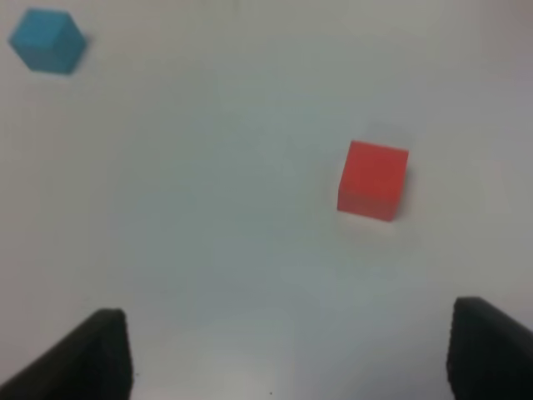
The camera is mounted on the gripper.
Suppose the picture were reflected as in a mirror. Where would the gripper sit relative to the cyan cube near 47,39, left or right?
Left
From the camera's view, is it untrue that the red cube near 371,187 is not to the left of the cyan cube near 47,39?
No
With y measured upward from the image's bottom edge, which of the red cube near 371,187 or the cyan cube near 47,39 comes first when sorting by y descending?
The cyan cube
